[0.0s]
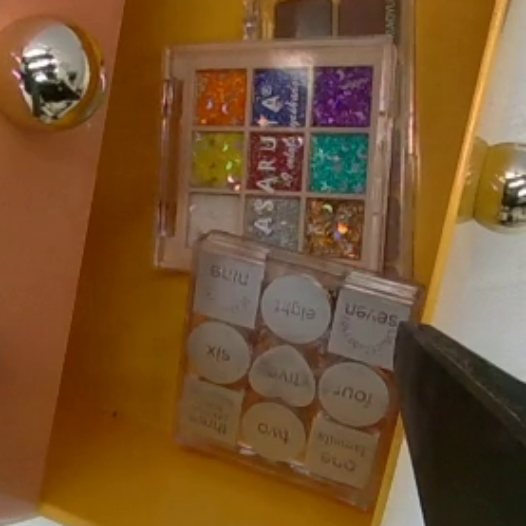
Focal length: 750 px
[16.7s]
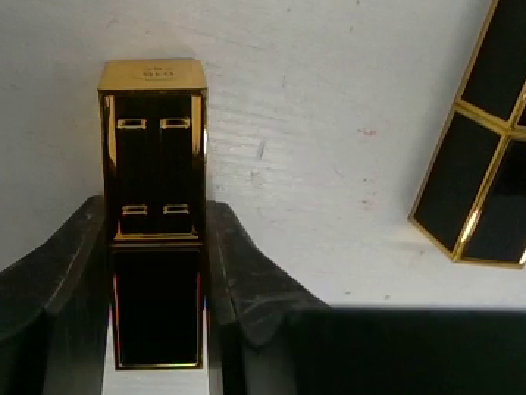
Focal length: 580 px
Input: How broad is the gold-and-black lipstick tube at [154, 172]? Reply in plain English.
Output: Somewhere near 23 mm.
